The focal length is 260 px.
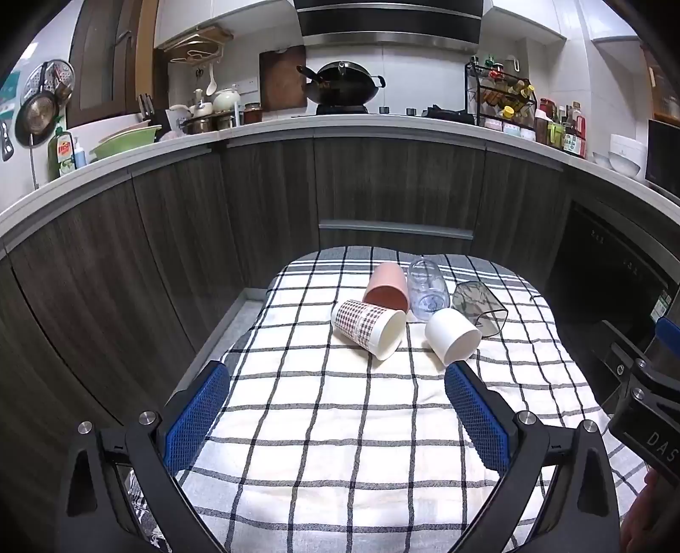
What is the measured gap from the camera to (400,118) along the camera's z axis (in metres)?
0.708

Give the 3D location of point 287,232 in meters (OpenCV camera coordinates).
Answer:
(-0.210, -0.177, 1.021)

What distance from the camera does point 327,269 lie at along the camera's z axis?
22.47 inches

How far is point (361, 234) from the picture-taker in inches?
38.34

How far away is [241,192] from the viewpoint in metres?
0.953

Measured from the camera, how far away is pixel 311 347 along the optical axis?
1.236ft

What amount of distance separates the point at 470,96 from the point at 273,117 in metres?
1.074

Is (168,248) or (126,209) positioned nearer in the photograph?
(126,209)

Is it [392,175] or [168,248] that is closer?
[168,248]

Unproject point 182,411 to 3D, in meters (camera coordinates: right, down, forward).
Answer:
(-0.052, 0.044, 0.067)

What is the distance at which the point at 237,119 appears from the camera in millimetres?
1121

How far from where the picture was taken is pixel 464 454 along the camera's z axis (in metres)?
0.221

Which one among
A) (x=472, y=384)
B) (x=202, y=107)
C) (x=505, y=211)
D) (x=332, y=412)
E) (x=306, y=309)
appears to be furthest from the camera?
(x=202, y=107)

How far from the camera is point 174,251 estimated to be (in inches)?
27.98

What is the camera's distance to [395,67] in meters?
1.027

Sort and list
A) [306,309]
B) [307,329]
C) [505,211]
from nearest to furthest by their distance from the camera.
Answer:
[307,329], [306,309], [505,211]

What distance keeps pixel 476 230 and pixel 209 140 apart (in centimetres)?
103.5

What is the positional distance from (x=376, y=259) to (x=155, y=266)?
0.626 m

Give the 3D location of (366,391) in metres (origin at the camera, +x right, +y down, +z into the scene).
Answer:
(0.034, 0.145, 0.309)

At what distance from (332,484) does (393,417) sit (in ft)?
0.357

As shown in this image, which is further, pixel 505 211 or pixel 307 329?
pixel 505 211

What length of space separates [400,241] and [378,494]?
0.864 metres

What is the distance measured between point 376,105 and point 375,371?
1337 millimetres
